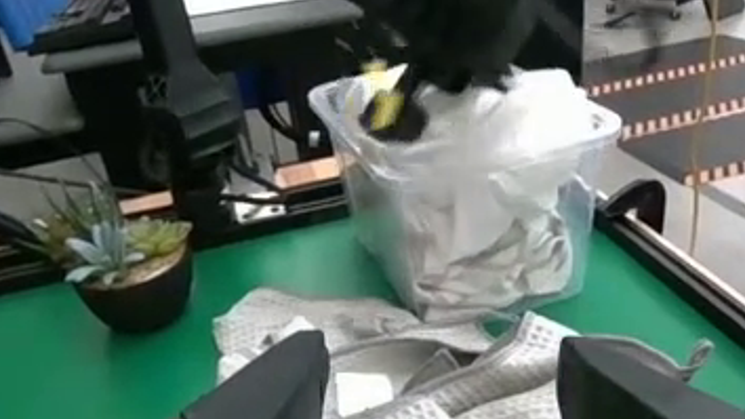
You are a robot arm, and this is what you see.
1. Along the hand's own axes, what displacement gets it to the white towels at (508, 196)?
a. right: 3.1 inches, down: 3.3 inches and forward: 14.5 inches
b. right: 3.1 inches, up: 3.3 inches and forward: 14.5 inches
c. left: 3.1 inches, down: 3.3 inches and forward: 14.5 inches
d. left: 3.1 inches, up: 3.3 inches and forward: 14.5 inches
a.
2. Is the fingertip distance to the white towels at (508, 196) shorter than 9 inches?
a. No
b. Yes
a.
